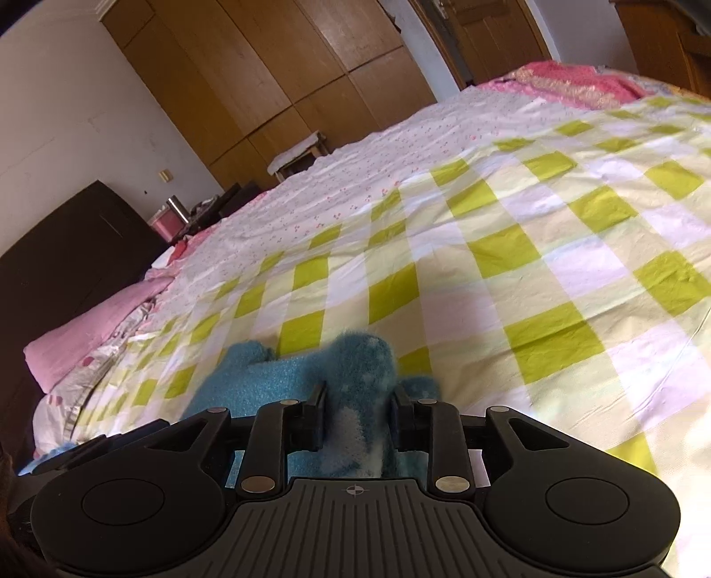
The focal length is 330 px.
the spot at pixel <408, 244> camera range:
34.4 centimeters
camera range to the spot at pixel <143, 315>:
94.1 centimeters
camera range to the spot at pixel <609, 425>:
12.8 centimeters
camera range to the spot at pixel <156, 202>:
170.4 centimeters
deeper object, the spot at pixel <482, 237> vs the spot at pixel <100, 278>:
The spot at pixel <100, 278>
